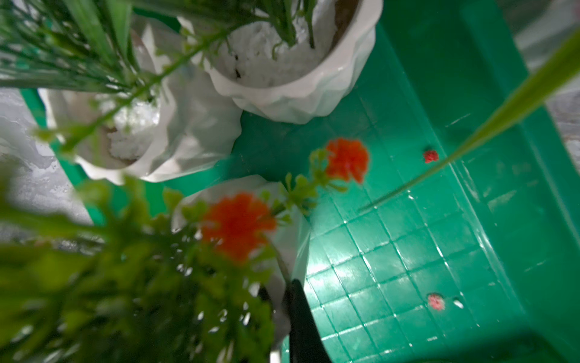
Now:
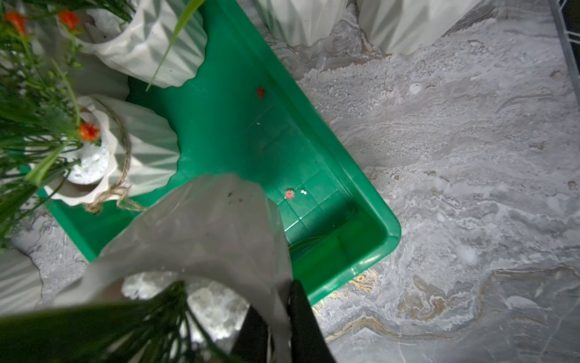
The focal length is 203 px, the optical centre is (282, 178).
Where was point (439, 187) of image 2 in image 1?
out of view
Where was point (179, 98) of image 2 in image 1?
[298, 139]
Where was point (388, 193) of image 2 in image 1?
out of view
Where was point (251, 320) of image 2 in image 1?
on the gripper
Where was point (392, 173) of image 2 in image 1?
out of view
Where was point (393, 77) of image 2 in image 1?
out of view
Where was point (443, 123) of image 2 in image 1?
out of view
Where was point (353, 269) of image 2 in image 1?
out of view
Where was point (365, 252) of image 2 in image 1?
out of view
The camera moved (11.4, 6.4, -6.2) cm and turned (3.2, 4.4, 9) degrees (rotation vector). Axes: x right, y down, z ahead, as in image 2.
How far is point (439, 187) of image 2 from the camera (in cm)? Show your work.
Match in image 1: out of view, so can't triangulate
Estimated depth ≈ 21.2 cm
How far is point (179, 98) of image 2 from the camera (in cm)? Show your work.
Match in image 1: (298, 139)
Lens distortion: small
Corrected for the turn = (298, 139) rotated by (-3.2, -4.4, -9) degrees = (277, 150)
Parallax in x = 277 - 179 = 98 px
Pixels from centre = 277 - 282 = -5 px
Depth = (focal length · move right - pixels from centre · move ahead) / parallax = (203 · 11.4 - (-5) · (-6.2)) / 98 = (2314.2 - 31) / 98 = 2283.2 / 98 = 23.3 cm
